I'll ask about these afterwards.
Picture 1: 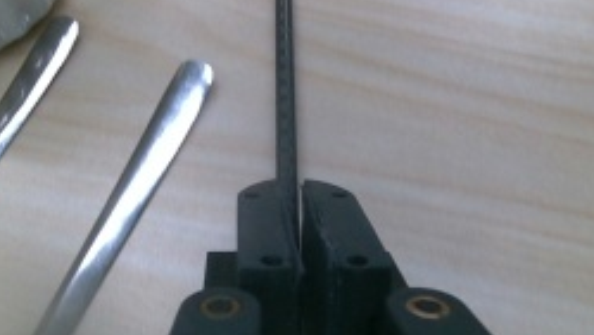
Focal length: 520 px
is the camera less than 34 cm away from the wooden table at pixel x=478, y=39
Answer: Yes
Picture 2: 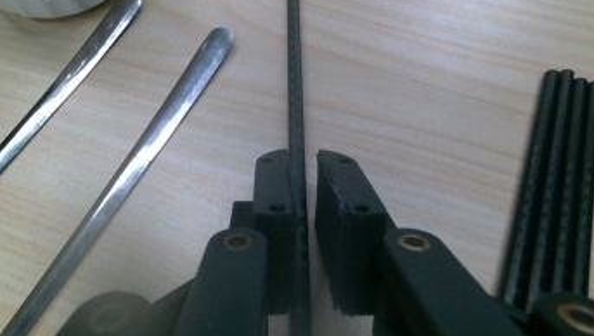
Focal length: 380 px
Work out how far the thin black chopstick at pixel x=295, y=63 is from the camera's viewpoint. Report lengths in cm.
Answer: 13.8
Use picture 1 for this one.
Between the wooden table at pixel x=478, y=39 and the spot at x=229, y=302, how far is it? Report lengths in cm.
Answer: 10.7
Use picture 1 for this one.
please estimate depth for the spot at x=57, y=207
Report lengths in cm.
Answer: 11.8
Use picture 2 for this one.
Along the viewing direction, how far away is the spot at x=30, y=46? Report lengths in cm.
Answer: 13.5
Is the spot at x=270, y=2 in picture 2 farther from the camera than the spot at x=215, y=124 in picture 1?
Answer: Yes
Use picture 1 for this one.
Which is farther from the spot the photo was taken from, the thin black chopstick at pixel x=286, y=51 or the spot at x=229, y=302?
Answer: thin black chopstick at pixel x=286, y=51
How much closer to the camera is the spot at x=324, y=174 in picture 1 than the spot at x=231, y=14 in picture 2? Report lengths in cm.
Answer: 2.4
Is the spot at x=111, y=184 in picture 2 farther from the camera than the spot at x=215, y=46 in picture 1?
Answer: No
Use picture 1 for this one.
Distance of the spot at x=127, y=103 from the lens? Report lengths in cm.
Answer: 13.2
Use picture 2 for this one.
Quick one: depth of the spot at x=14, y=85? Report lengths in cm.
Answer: 12.7
